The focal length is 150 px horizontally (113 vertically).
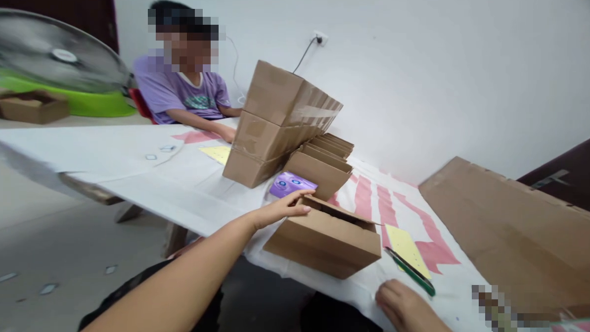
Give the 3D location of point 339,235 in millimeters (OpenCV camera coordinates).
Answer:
(88, 178, 289)

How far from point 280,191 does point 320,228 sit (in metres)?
0.246

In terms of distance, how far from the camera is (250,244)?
1.225 ft

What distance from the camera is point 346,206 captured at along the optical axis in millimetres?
588

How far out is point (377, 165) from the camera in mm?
1246

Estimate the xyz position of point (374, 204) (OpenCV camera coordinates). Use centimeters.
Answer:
(37.7, 24.4, 67.5)

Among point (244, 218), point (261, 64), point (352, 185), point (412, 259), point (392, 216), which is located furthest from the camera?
point (352, 185)

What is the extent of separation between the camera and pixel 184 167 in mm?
564

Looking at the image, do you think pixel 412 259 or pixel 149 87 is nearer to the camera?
pixel 412 259

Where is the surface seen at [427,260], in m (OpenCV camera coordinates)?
(0.453, 0.429, 0.446)

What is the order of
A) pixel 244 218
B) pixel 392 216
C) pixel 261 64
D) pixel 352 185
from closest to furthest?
pixel 244 218 < pixel 261 64 < pixel 392 216 < pixel 352 185

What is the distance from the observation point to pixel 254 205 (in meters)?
0.474

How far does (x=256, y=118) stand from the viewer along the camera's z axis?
0.408 meters

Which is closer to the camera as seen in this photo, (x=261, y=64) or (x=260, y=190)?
(x=261, y=64)

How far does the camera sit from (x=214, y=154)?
663 mm

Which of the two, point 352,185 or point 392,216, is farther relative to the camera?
point 352,185

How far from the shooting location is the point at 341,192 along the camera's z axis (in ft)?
2.207

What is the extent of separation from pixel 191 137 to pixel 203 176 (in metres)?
0.299

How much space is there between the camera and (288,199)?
1.133 ft

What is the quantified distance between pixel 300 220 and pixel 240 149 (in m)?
0.313

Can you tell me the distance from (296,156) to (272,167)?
0.101 m

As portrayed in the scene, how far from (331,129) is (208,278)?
1260 millimetres

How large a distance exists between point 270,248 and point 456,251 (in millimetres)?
795
